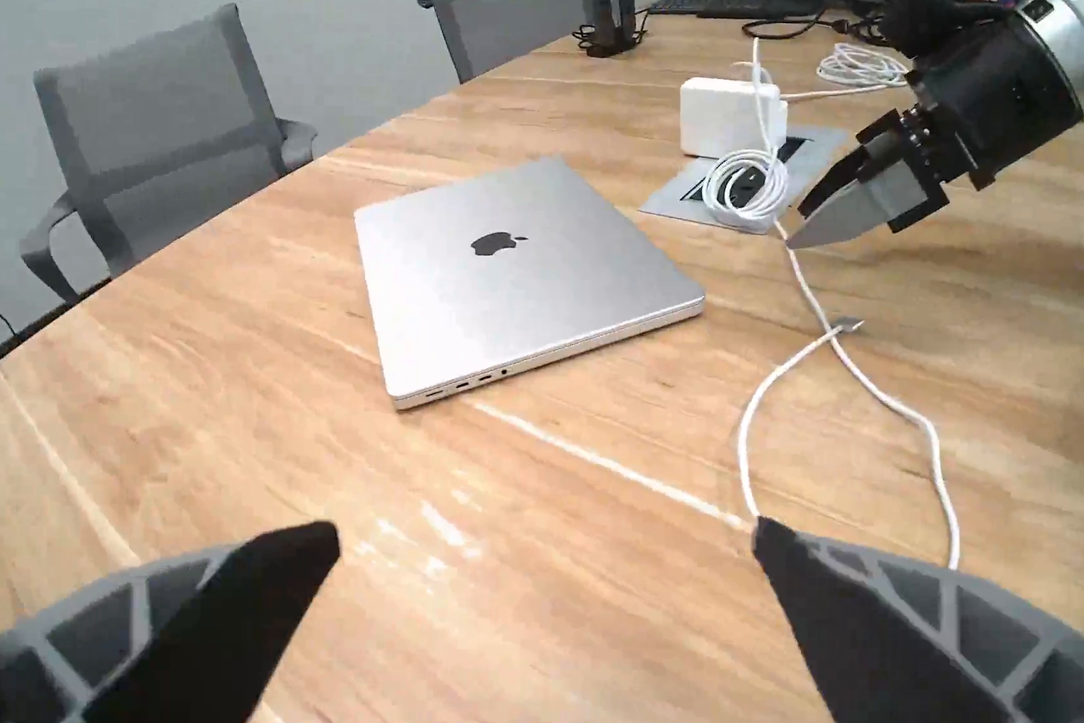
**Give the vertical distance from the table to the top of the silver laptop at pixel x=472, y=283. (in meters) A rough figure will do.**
0.02

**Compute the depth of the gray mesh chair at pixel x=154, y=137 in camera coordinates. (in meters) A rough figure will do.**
1.22

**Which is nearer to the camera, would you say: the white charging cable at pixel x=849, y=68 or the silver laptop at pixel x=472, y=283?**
silver laptop

